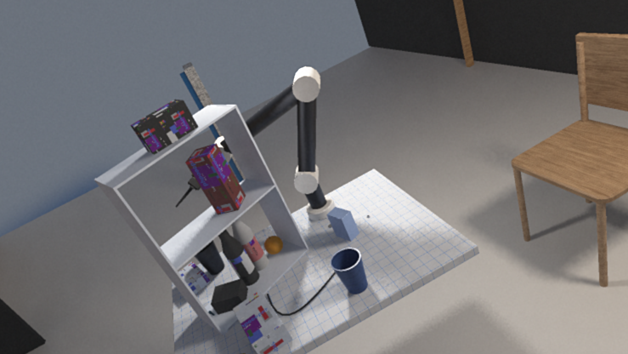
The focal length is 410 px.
(1) Say the depth of the box at column 165, row 126. Give it in centimeters. Roughly is fine. Leave out the unit.
Solution: 98
(2) The surface at column 207, row 255 closer than the surface at column 129, row 218?
Solution: no
(3) Camera-to-cup at column 211, row 259 range? Give it in centimeters. Roughly is fine. Leave out the unit.
Solution: 135
